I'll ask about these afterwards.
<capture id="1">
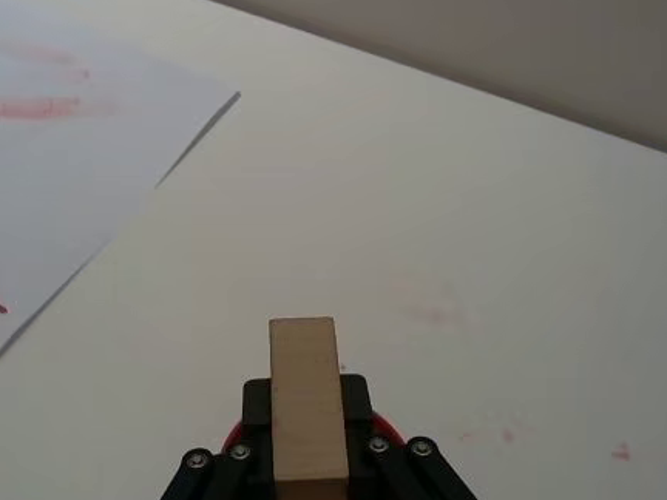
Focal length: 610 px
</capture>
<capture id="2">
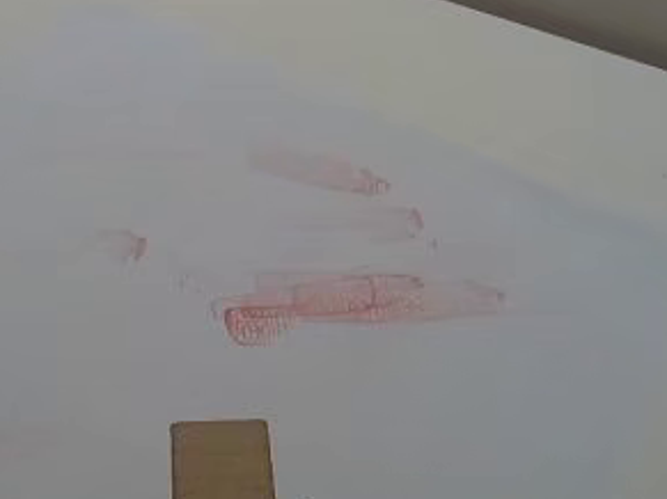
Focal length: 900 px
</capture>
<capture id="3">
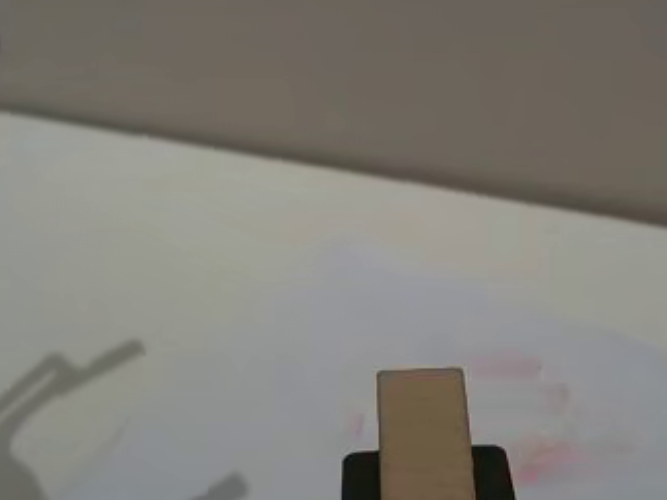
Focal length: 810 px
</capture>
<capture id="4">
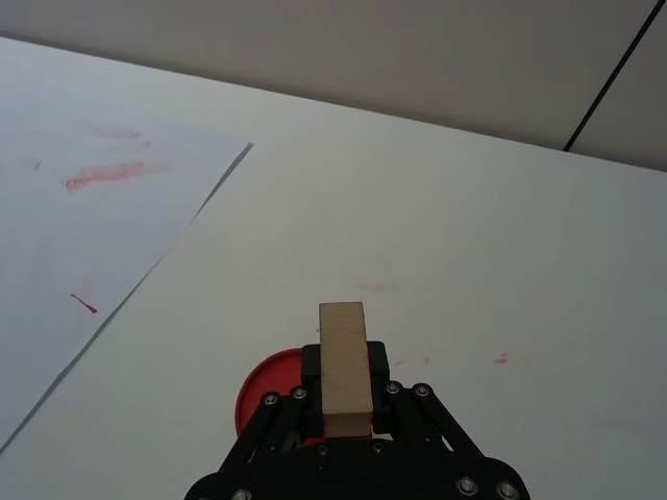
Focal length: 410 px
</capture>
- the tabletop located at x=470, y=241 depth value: 30.0 cm
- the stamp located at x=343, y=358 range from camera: 15.0 cm
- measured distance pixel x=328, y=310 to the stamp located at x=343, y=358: 2.0 cm
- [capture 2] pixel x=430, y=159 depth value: 26.8 cm
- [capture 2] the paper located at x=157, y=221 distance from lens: 24.0 cm
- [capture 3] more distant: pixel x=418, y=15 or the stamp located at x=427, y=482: Pixel x=418, y=15
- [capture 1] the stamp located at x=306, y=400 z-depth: 15.0 cm
